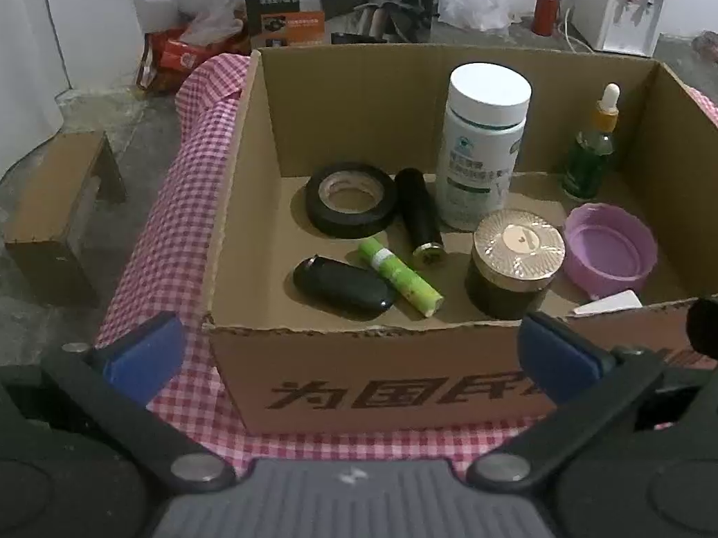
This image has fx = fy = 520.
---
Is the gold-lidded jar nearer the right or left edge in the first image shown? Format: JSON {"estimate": "right"}
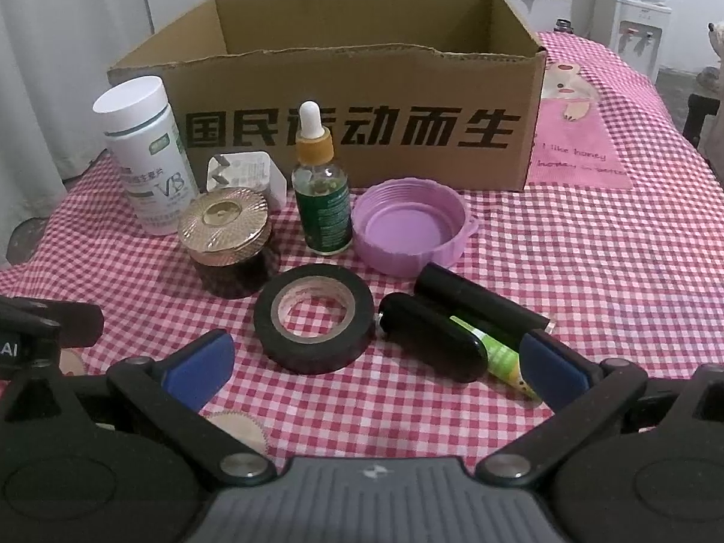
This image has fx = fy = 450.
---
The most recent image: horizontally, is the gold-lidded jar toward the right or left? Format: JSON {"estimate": "left"}
